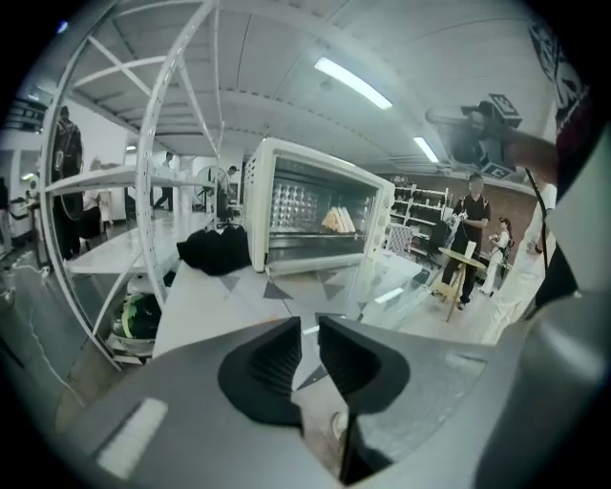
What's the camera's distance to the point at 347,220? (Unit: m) It's 0.440 meters away.
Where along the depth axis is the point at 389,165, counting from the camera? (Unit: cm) It's about 415.8 centimeters away.
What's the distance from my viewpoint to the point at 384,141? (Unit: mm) Estimated at 3061 millimeters.
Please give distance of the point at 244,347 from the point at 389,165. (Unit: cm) ~575.2 centimeters
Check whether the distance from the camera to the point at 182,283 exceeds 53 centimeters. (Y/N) N
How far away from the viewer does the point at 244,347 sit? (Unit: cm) The point at 244,347 sits about 7.1 centimeters away.
